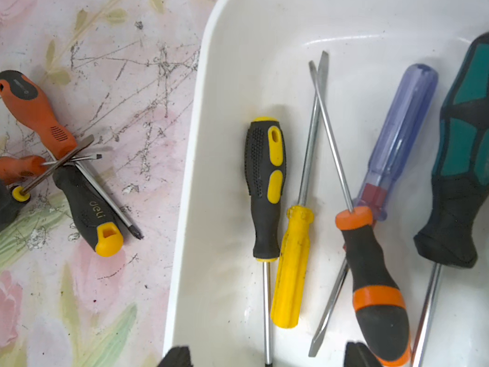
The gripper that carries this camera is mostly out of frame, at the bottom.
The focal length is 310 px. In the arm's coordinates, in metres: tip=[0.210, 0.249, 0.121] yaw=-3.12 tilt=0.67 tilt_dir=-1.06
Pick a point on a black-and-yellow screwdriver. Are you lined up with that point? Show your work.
Black-and-yellow screwdriver: pixel (264, 186)
Spot straight below the gripper: (325, 291)
Offset right in the picture ≈ -0.032 m
Offset up in the picture ≈ 0.061 m
Picture right, in the arm's axes = (cos(yaw), sin(yaw)) = (cos(-3.12), sin(-3.12)) = (-1.000, -0.022)
Picture up, in the arm's axes = (-sin(yaw), cos(yaw)) = (0.022, -1.000)
Move = offset right · picture right + offset up · picture up = -0.032 · (-1.000, -0.022) + 0.061 · (0.022, -1.000) = (0.033, -0.060) m
New position = tip + move = (0.210, 0.249) + (0.033, -0.060) = (0.243, 0.189) m
Distance to move = √(0.033² + (-0.060)²) = 0.068 m
Lined up (within 0.02 m)? 0.068 ≥ 0.02, so no
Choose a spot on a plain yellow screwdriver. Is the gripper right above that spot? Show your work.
Plain yellow screwdriver: pixel (293, 269)
Spot straight below the gripper: (325, 291)
Offset right in the picture ≈ -0.016 m
Offset up in the picture ≈ 0.014 m
Picture right, in the arm's axes = (cos(yaw), sin(yaw)) = (cos(-3.12), sin(-3.12)) = (-1.000, -0.022)
Picture up, in the arm's axes = (-sin(yaw), cos(yaw)) = (0.022, -1.000)
Move = offset right · picture right + offset up · picture up = -0.016 · (-1.000, -0.022) + 0.014 · (0.022, -1.000) = (0.016, -0.014) m
New position = tip + move = (0.210, 0.249) + (0.016, -0.014) = (0.226, 0.235) m
Distance to move = √(0.016² + (-0.014)²) = 0.021 m
Lined up (within 0.02 m)? 0.021 ≥ 0.02, so no
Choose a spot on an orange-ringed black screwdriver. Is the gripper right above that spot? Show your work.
Orange-ringed black screwdriver: pixel (374, 282)
Spot straight below the gripper: (325, 291)
Offset right in the picture ≈ 0.030 m
Offset up in the picture ≈ 0.012 m
Picture right, in the arm's axes = (cos(yaw), sin(yaw)) = (cos(-3.12), sin(-3.12)) = (-1.000, -0.022)
Picture up, in the arm's axes = (-sin(yaw), cos(yaw)) = (0.022, -1.000)
Move = offset right · picture right + offset up · picture up = 0.030 · (-1.000, -0.022) + 0.012 · (0.022, -1.000) = (-0.030, -0.013) m
New position = tip + move = (0.210, 0.249) + (-0.030, -0.013) = (0.180, 0.236) m
Distance to move = √((-0.030)² + (-0.013)²) = 0.033 m
Lined up (within 0.02 m)? 0.033 ≥ 0.02, so no
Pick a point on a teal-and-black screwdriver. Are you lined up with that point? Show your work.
Teal-and-black screwdriver: pixel (469, 143)
Spot straight below the gripper: (325, 291)
Offset right in the picture ≈ 0.075 m
Offset up in the picture ≈ 0.075 m
Picture right, in the arm's axes = (cos(yaw), sin(yaw)) = (cos(-3.12), sin(-3.12)) = (-1.000, -0.022)
Picture up, in the arm's axes = (-sin(yaw), cos(yaw)) = (0.022, -1.000)
Move = offset right · picture right + offset up · picture up = 0.075 · (-1.000, -0.022) + 0.075 · (0.022, -1.000) = (-0.073, -0.077) m
New position = tip + move = (0.210, 0.249) + (-0.073, -0.077) = (0.137, 0.172) m
Distance to move = √((-0.073)² + (-0.077)²) = 0.106 m
Lined up (within 0.02 m)? 0.106 ≥ 0.02, so no
